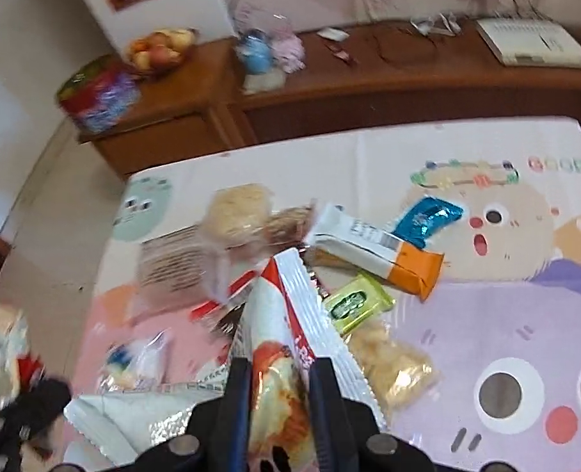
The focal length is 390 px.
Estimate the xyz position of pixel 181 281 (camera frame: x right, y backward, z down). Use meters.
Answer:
(-0.109, -0.380, 0.045)

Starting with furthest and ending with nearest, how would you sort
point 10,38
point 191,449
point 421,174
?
point 10,38 → point 421,174 → point 191,449

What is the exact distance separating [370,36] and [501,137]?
940 millimetres

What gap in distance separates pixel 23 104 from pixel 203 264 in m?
2.240

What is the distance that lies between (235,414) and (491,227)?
35.4 cm

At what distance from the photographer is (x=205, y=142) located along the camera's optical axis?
3.692 ft

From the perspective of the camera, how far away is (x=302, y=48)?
3.862ft

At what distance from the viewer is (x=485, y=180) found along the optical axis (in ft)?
1.295

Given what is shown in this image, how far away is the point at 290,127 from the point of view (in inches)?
47.83

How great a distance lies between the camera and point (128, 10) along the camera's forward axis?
112.8 centimetres

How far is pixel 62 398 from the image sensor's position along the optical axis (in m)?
0.137

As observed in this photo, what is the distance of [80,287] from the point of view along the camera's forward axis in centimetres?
138.7

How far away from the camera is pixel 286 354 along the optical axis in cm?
11.9

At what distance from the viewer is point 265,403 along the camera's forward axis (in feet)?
0.355

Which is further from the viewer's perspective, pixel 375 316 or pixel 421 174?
pixel 421 174

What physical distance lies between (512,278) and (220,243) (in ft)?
0.962

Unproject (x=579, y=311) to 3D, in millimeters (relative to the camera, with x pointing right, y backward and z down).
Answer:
(269, -286, 64)

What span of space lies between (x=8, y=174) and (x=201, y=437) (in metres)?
2.331

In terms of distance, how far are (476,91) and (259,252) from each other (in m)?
0.925

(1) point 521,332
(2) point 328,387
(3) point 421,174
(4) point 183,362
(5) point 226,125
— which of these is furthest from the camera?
(5) point 226,125

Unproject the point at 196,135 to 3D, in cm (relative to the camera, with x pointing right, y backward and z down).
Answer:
(-27.2, -110.2, -29.8)

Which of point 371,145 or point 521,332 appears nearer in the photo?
point 521,332

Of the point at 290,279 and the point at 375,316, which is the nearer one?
the point at 290,279
